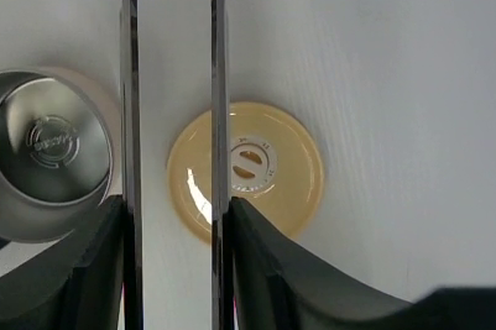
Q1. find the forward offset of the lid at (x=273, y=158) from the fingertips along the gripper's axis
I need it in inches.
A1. I'd say 5.4 inches.

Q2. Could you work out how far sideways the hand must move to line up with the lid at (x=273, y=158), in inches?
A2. That's 2.7 inches to the right.

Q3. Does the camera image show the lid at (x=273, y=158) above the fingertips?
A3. Yes.

